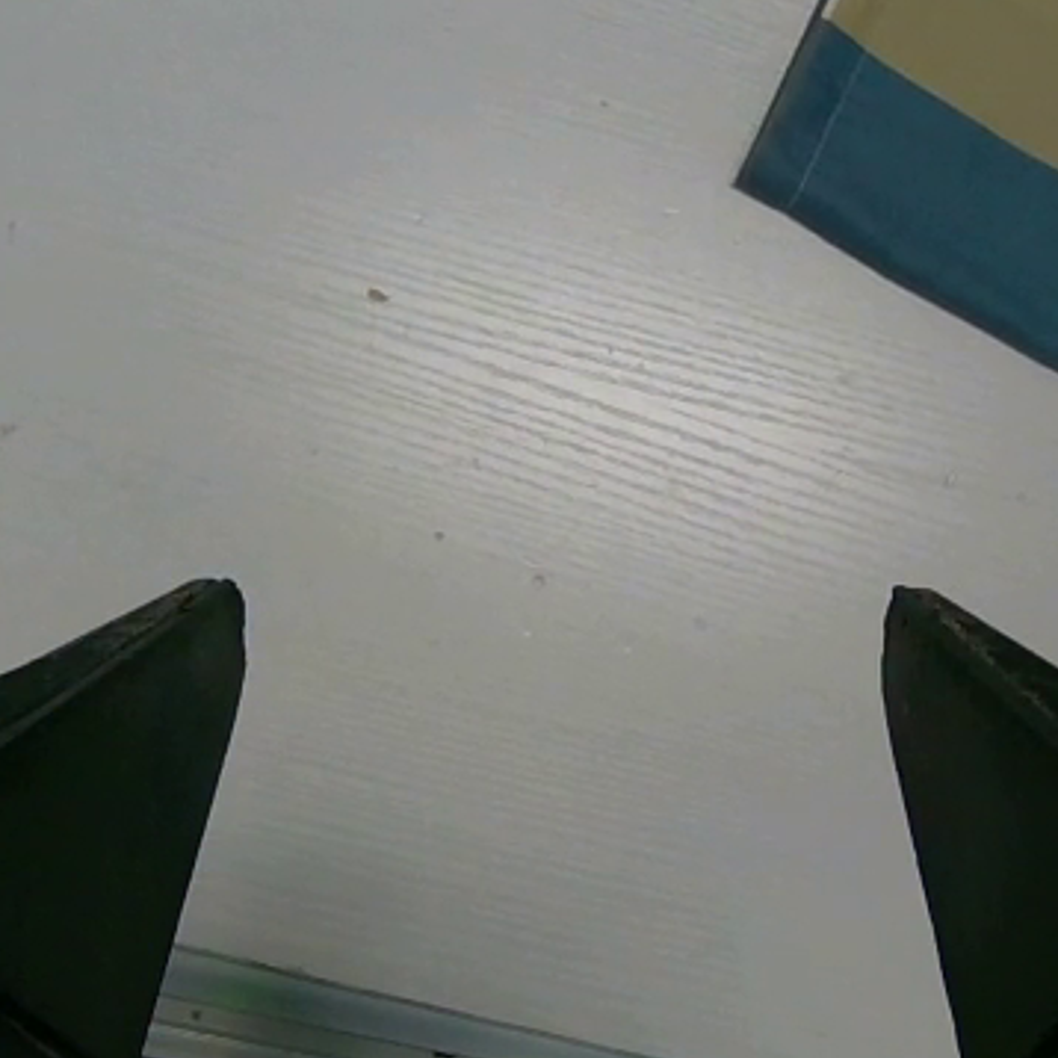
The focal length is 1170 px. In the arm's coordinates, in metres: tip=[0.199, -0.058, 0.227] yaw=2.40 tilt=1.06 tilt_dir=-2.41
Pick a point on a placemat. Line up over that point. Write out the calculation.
Placemat: at (1044, 113)
Spot straight below the gripper: (462, 646)
Error right in the image ≈ 0.200 m
Error up in the image ≈ 0.189 m
Image right, in the arm's axes = (cos(yaw), sin(yaw)) = (cos(2.40), sin(2.40)) = (-0.737, 0.675)
Image up, in the arm's axes = (-sin(yaw), cos(yaw)) = (-0.675, -0.737)
Move = error right × image right + error up × image up = 0.200 × (-0.737, 0.675) + 0.189 × (-0.675, -0.737) = (-0.275, -0.004) m
Target = tip + move = (0.199, -0.058) + (-0.275, -0.004) = (-0.076, -0.062) m
Length of the move = √((-0.275)² + (-0.004)²) = 0.275 m
Already lined up (within 0.02 m)? 0.275 ≥ 0.02, so no
